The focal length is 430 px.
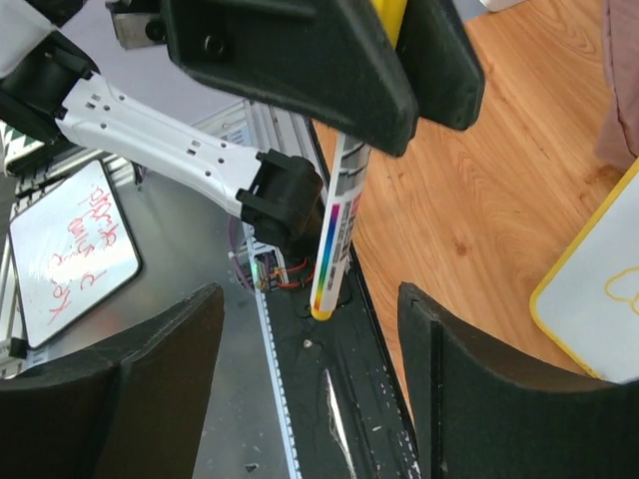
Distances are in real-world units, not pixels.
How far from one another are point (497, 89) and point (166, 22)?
1.769 ft

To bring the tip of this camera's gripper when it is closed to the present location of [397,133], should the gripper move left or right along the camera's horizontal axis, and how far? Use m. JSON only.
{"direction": "right", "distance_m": 0.019}

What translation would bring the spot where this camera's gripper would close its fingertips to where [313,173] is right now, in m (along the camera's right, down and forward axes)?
(-0.003, -0.088, 0.296)

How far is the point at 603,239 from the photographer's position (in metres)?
0.328

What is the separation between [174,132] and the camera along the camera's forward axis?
425 millimetres

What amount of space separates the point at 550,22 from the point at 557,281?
415 mm

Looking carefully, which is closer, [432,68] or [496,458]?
[496,458]

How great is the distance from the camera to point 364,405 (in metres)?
0.443

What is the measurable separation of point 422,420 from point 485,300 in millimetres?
378

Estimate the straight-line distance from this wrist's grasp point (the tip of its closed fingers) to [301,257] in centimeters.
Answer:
37.0

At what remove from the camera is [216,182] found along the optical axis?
42.1 cm

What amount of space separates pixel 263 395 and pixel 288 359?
0.048m

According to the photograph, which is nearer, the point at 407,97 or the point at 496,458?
the point at 496,458

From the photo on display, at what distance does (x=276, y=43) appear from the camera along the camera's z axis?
109 millimetres

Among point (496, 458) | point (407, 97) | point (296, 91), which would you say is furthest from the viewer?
point (296, 91)

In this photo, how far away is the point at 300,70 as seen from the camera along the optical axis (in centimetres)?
10.5

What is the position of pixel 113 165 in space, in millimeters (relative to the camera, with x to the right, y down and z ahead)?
(-374, -135, 782)

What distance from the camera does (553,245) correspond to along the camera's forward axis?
0.449 m

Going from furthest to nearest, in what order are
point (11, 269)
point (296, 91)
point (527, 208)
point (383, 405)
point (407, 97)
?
point (11, 269), point (527, 208), point (383, 405), point (296, 91), point (407, 97)

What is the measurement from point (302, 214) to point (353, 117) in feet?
1.112

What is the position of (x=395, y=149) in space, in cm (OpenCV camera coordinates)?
(1.6, -1.9, 9.1)

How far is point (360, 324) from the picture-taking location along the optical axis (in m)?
0.483

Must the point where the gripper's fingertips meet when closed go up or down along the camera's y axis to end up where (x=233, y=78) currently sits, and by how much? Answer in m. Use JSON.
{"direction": "up", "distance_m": 0.064}

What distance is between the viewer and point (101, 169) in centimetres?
77.8

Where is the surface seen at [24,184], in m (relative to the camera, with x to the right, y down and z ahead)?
(-0.585, -0.110, 0.855)

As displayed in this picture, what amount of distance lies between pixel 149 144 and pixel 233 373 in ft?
0.907
